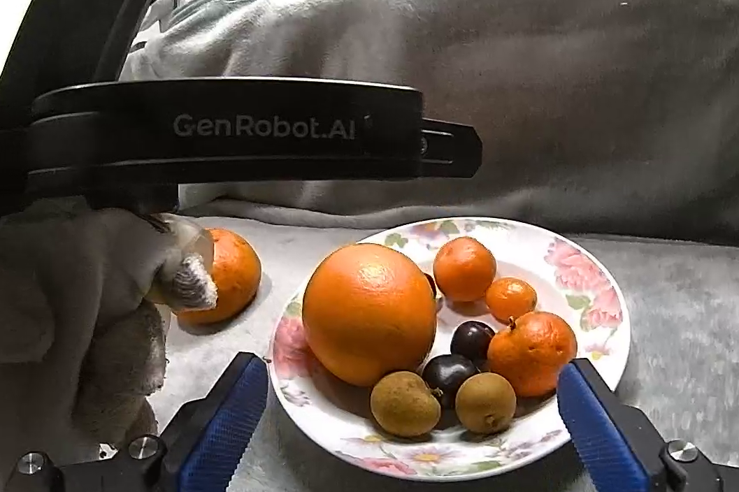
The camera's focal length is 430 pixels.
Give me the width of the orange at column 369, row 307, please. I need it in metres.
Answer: 0.062m
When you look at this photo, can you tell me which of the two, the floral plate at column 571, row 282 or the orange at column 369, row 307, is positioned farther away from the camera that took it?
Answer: the floral plate
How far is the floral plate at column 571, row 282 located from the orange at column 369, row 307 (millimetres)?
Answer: 115mm
